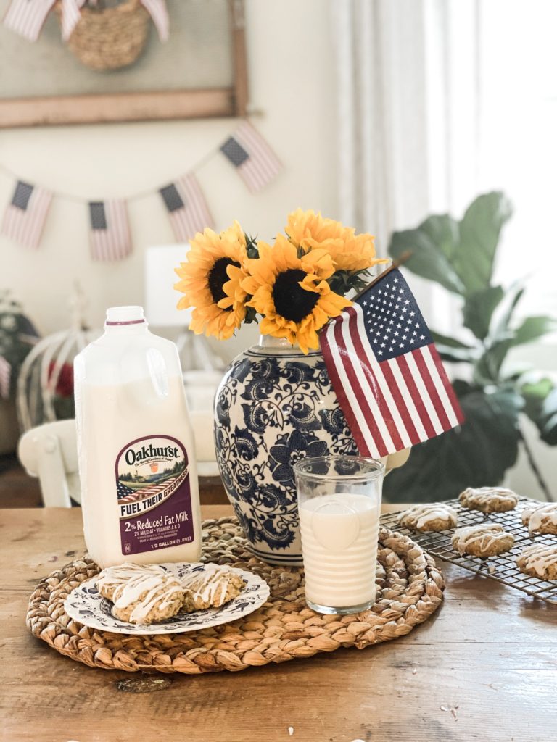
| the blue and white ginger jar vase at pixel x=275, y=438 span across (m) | 0.133 |
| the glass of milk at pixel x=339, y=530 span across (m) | 0.066 |
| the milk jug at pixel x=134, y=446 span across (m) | 0.105 |
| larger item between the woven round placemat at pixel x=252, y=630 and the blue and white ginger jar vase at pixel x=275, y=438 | woven round placemat |
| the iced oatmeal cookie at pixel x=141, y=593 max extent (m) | 0.073 |
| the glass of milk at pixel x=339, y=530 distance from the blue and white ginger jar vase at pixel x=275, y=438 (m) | 0.136 |
